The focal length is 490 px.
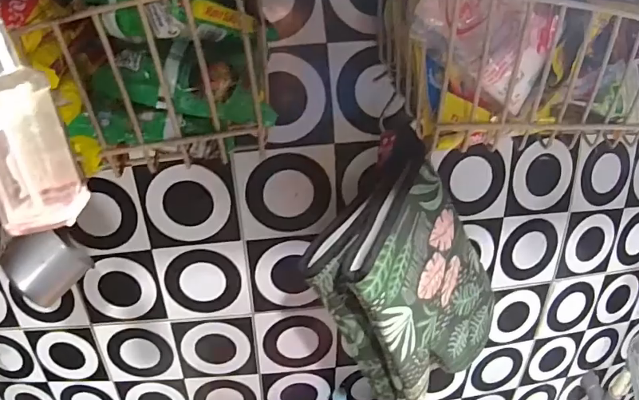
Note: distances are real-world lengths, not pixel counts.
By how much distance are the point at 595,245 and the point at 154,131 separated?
1.835 ft

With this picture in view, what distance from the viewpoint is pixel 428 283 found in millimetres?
420

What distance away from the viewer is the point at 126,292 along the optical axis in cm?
51.8

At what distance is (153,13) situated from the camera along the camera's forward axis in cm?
25.5

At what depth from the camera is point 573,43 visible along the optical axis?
1.012 feet

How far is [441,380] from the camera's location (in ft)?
2.14

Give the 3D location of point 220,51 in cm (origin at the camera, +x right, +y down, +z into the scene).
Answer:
(-6.1, -9.8, 30.6)

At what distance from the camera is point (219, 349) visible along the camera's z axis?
575 millimetres

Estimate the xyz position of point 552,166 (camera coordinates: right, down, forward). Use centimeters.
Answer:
(26.9, -4.4, 51.5)

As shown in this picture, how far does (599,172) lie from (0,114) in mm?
590

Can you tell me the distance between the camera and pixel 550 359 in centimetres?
66.4

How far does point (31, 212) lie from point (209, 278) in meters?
0.39

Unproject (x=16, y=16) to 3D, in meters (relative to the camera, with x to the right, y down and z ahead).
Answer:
(-0.166, -0.113, 0.230)

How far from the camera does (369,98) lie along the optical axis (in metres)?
0.46

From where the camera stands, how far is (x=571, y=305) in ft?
2.03
